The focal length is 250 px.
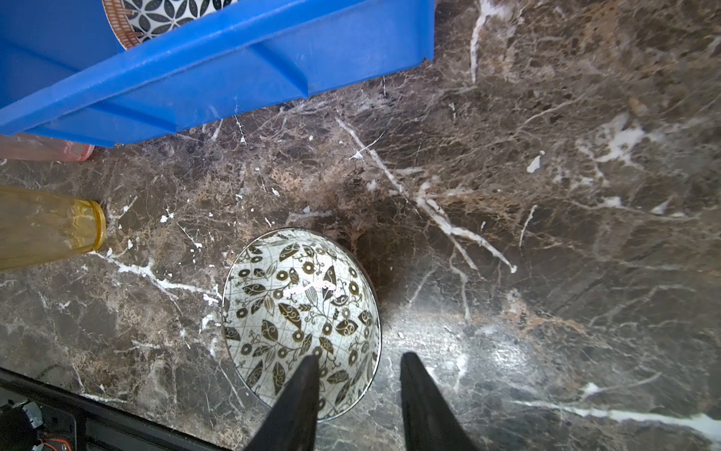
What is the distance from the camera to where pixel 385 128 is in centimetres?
19.9

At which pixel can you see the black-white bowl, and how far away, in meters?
(301,312), 0.216 meters

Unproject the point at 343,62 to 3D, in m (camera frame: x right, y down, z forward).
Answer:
(-0.012, -0.104, 0.174)

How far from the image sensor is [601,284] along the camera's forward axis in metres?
0.158

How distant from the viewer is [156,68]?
144 millimetres

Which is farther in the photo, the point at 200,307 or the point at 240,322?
the point at 200,307

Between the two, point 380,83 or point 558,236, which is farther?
point 380,83

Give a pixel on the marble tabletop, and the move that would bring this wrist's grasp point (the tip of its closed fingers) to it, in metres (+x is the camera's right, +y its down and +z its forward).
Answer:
(547, 196), offset (0.124, -0.067, 0.072)

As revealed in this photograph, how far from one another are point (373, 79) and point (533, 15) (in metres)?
0.111

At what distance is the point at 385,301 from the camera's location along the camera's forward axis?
204 mm

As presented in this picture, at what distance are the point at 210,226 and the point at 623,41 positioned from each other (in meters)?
0.346

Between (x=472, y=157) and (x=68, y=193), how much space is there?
0.487 metres

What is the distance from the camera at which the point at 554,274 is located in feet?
0.545

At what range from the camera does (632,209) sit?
0.153 m

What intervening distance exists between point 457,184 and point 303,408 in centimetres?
16.1

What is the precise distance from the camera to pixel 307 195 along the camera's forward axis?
0.730 feet

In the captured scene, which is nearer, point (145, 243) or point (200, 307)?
point (200, 307)

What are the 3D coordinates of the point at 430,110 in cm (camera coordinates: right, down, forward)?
(5.2, -7.9, 18.8)

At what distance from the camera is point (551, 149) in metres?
0.165
